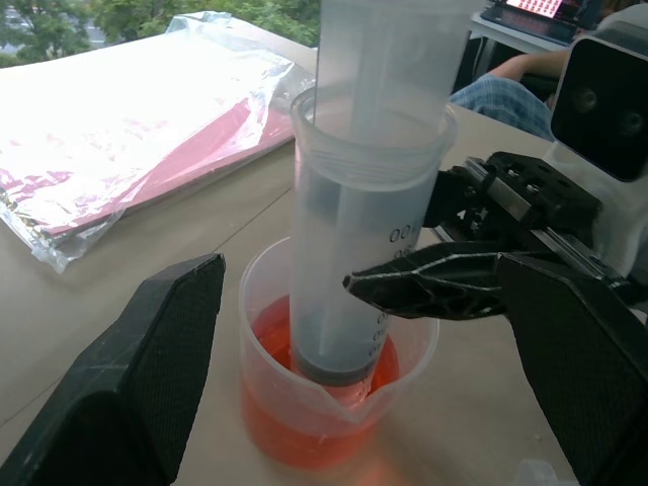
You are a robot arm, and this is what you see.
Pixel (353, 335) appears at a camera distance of 5 in.
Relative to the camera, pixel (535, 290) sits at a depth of 3 in.
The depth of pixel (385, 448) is 9 in.
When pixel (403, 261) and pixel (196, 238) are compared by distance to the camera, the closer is pixel (403, 261).
